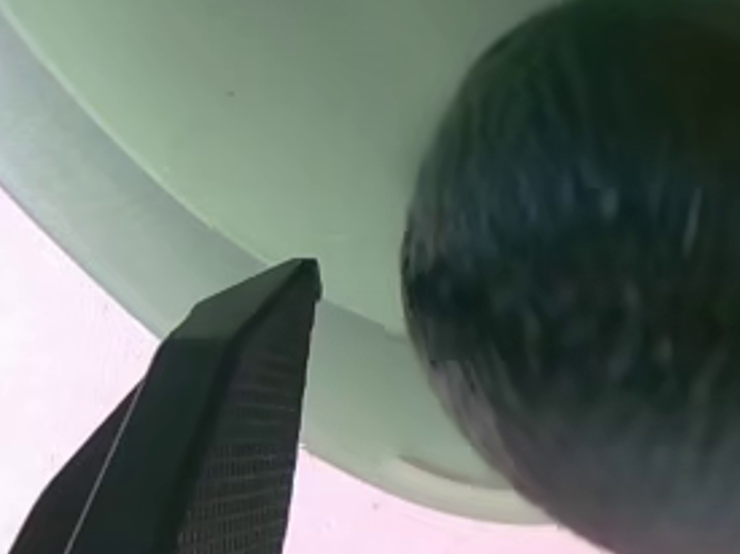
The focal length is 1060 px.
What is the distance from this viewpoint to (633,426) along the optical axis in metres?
0.11

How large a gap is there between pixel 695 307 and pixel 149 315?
0.09 metres

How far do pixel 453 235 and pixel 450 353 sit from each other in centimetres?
1.4

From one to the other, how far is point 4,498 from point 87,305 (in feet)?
0.14

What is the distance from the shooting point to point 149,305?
17.0 centimetres

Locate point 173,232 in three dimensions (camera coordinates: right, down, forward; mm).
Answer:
(-28, -7, 163)

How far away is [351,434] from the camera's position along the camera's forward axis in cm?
17.7

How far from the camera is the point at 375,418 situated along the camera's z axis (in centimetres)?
17.5

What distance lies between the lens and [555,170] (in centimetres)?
11.1

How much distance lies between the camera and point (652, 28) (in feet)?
0.38

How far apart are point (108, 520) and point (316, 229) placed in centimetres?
7.9

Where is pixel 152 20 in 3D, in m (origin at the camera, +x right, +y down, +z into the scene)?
(-0.029, -0.035, 0.147)

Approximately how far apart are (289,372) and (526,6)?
5.9cm

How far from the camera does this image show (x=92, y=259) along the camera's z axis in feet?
0.55

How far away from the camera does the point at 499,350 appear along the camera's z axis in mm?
117

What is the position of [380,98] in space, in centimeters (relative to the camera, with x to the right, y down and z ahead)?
(0.2, -2.5, 14.9)

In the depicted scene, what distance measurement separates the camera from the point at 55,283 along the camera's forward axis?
0.17m

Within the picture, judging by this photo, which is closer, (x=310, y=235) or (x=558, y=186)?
(x=558, y=186)

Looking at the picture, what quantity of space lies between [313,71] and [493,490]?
0.08 m
